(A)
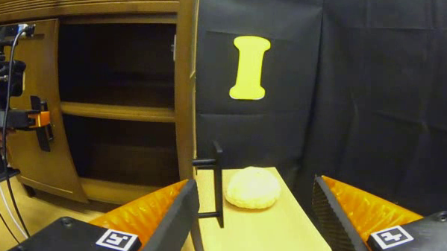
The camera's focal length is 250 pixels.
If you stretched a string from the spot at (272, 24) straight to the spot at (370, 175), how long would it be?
858 mm.
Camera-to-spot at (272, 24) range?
936 mm.
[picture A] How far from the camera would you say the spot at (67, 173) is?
525 mm.
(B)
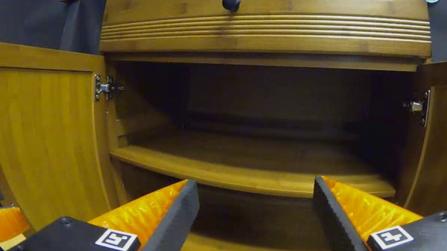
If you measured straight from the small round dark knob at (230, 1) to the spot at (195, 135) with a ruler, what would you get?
447 mm.
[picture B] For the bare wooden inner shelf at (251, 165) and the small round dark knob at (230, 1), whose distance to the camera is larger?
The bare wooden inner shelf.
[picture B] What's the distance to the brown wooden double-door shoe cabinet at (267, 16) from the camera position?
273 mm.
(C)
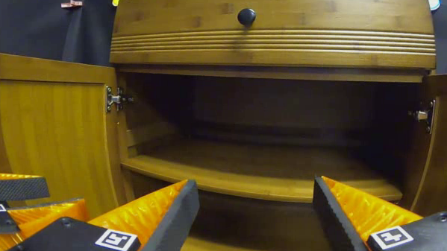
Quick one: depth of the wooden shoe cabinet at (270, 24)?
289 mm.
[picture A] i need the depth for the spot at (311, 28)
973 mm.
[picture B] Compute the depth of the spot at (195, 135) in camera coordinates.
651 mm.
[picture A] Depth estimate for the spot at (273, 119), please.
1125 mm.
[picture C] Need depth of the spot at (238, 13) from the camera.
284 mm.
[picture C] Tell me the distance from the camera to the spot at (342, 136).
643 mm.
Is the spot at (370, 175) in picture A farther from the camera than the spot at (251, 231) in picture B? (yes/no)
Yes.
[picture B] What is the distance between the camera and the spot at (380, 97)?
447 mm.
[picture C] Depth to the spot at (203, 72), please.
343 mm.
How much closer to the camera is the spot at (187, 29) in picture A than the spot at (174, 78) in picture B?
491 mm.
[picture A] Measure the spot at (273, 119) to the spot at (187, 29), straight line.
994 mm.
